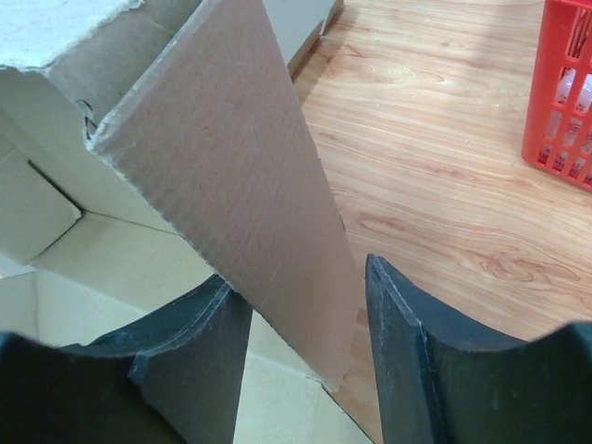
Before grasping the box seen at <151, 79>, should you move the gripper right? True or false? False.
